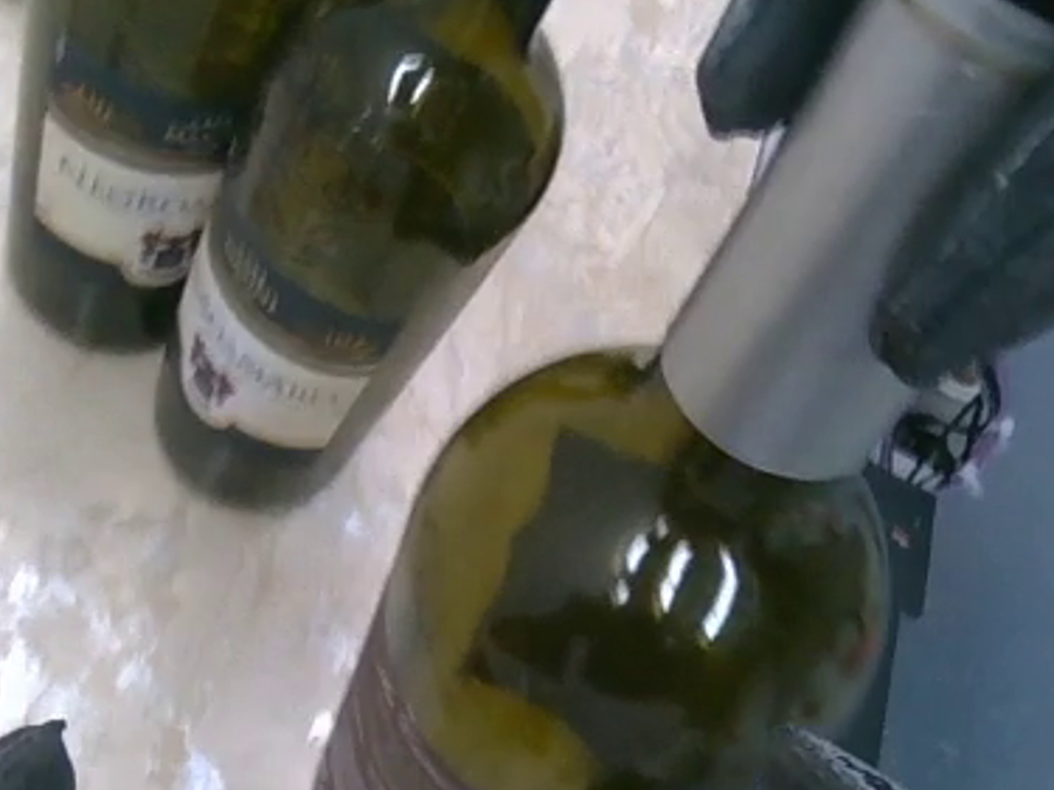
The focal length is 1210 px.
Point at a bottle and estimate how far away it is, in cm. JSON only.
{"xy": [397, 158], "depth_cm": 26.7}
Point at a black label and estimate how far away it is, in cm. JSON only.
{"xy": [108, 108], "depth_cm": 31.1}
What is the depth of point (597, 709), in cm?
16.0
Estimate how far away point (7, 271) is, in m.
0.42
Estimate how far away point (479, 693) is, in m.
0.17
